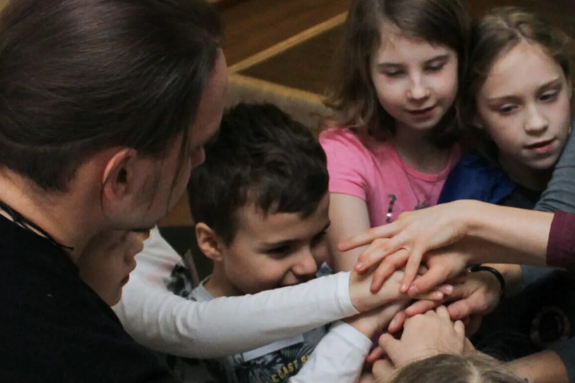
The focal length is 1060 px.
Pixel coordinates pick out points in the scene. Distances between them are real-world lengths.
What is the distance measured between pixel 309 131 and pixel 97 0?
2.38ft

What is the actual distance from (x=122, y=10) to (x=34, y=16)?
3.4 inches

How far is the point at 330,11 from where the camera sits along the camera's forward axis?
5049 millimetres

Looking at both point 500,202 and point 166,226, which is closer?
point 500,202

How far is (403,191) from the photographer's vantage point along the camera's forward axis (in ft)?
6.33

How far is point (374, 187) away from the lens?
191cm

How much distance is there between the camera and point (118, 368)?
1.04m

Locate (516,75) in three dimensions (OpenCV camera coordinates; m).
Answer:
(0.39, -0.20, 1.81)

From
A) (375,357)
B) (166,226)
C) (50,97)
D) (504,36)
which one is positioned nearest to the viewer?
(50,97)

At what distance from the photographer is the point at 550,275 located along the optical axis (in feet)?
6.14

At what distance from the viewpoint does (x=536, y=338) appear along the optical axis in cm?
189

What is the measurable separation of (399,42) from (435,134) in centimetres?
20

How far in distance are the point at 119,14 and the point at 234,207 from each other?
60 centimetres

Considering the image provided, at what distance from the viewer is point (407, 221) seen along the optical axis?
165cm

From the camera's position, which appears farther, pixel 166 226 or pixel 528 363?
pixel 166 226

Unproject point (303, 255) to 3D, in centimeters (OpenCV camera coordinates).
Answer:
(3, 10, 171)

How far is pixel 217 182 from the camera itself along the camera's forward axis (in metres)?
1.67

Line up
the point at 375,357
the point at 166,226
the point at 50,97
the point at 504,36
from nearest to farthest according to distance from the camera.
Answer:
the point at 50,97 → the point at 375,357 → the point at 504,36 → the point at 166,226

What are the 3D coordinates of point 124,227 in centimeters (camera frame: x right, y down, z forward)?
(-18, 4, 118)

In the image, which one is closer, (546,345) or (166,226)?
(546,345)

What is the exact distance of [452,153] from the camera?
6.47 feet

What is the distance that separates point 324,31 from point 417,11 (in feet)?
6.80

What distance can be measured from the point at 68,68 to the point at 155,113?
0.09m
